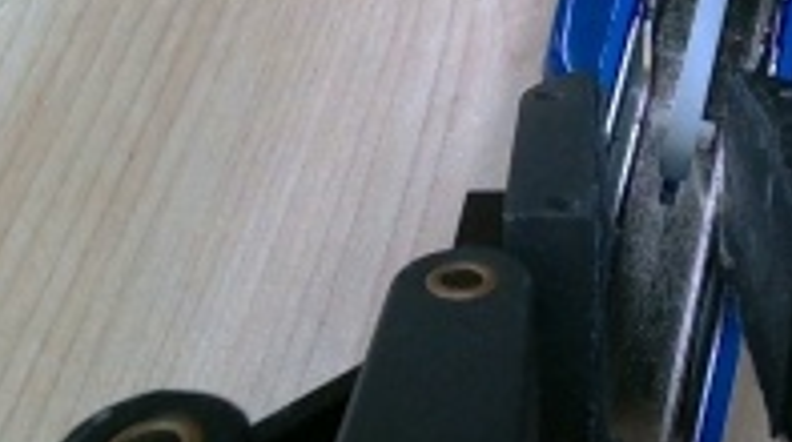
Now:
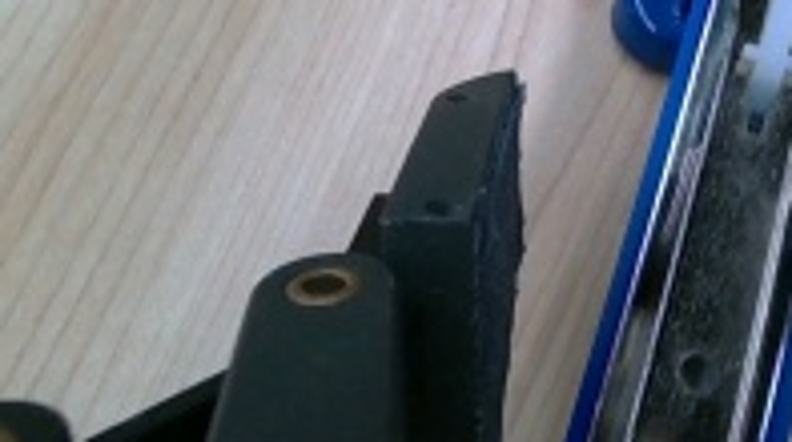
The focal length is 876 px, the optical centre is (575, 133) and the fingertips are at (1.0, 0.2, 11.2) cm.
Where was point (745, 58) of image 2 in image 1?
[656, 125]
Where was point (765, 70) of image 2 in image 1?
[678, 136]
